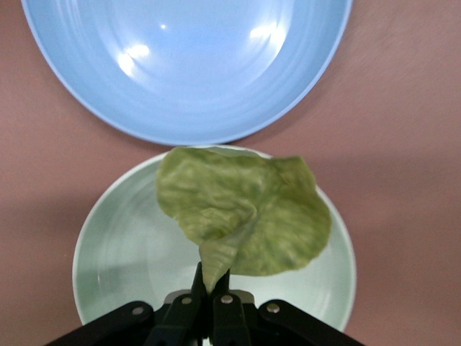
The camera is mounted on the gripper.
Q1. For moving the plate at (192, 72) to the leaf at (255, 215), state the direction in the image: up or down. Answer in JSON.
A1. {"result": "down"}

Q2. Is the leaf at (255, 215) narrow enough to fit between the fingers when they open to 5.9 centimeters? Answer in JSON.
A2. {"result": false}

